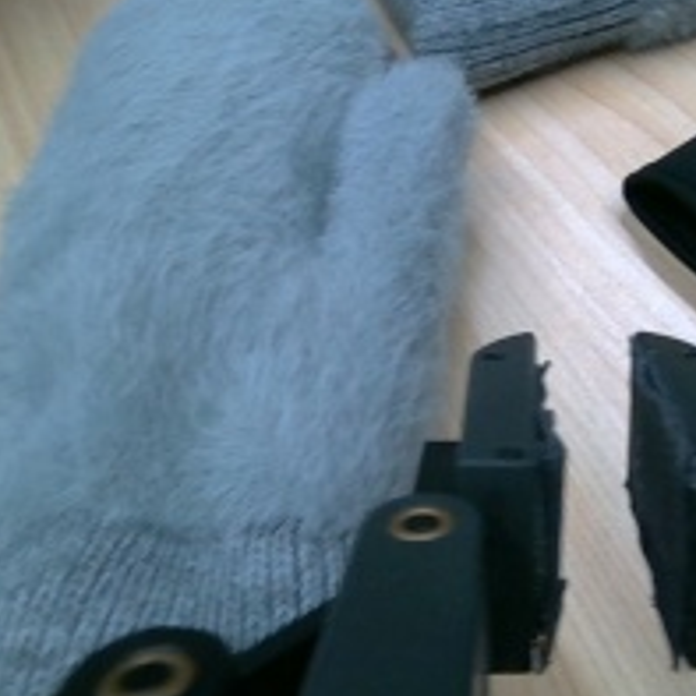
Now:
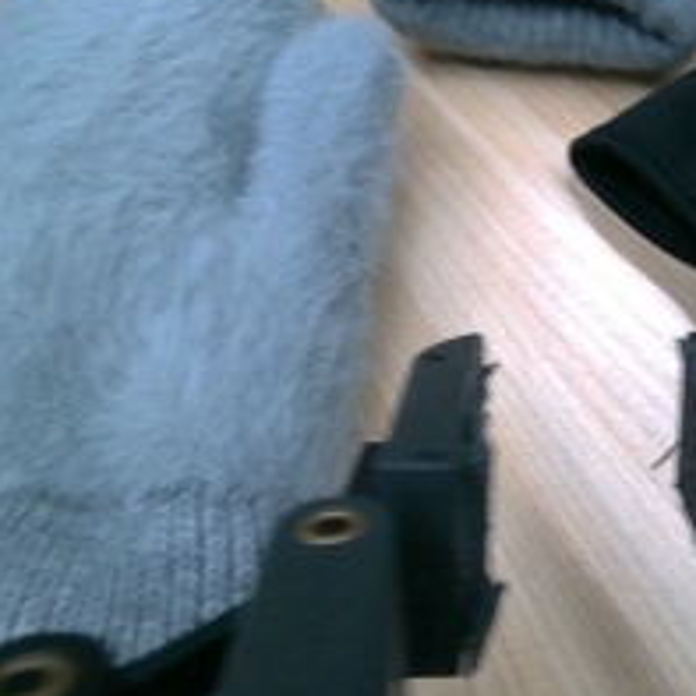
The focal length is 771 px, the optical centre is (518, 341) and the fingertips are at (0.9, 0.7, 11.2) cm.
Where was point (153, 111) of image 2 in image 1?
[241, 151]
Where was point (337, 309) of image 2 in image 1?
[417, 349]
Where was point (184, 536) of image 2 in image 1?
[281, 571]
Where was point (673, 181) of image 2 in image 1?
out of view
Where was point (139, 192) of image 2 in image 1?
[229, 231]
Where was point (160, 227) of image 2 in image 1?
[250, 266]
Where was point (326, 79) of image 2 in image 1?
[404, 122]
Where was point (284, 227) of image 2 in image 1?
[366, 268]
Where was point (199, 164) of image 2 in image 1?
[283, 203]
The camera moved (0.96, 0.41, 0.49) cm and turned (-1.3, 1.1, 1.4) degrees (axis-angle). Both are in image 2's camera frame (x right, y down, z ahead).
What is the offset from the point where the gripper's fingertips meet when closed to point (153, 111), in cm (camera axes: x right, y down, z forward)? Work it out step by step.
In image 1: (241, 151)
Lens distortion: small
Corrected for the turn = (241, 151) rotated by (1.3, -1.1, -1.4) degrees = (218, 138)
Disparity in x = 218 − 153 = 65 px
Pixels from centre = 218 − 518 = -300 px
Depth = (focal length × move right − pixels from centre × move ahead) / disparity = (771 × 0.96 − (-300) × 0.49) / 65 = (740.16 − (-147)) / 65 = 887.16 / 65 = 13.6 cm
Right of the camera = (x − centre x) × depth / focal length = (153 − 518) × 13.6 / 771 = -6.4 cm
Down from the camera = (y − centre y) × depth / focal length = (111 − 341) × 13.6 / 771 = -4.1 cm
Offset = (right, down, depth) − fingertips = (-6.4, -4.1, 13.6) − (0.9, 0.7, 11.2) = (-7.3, -4.8, 2.4) cm
Would the fingertips close on that exact spot? no
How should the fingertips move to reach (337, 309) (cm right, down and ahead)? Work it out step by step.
In image 1: (417, 349)
Lens distortion: small
Corrected for the turn = (417, 349) rotated by (1.3, -1.1, -1.4) degrees = (402, 334)
Disparity in x = 402 − 337 = 65 px
Pixels from centre = 402 − 518 = -116 px
Depth = (focal length × move right − pixels from centre × move ahead) / disparity = (771 × 0.96 − (-116) × 0.49) / 65 = (740.16 − (-56.84)) / 65 = 797 / 65 = 12.3 cm
Right of the camera = (x − centre x) × depth / focal length = (337 − 518) × 12.3 / 771 = -2.9 cm
Down from the camera = (y − centre y) × depth / focal length = (309 − 341) × 12.3 / 771 = -0.5 cm
Offset = (right, down, depth) − fingertips = (-2.9, -0.5, 12.3) − (0.9, 0.7, 11.2) = (-3.8, -1.2, 1.1) cm
Would the fingertips close on that exact spot? maybe
